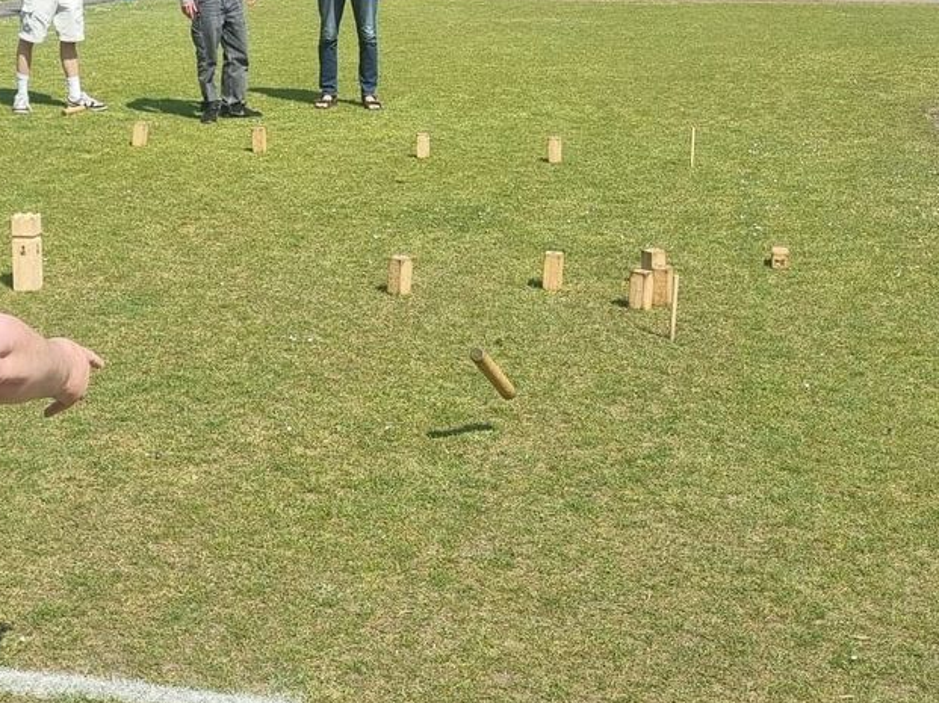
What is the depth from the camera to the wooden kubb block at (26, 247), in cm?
730.5
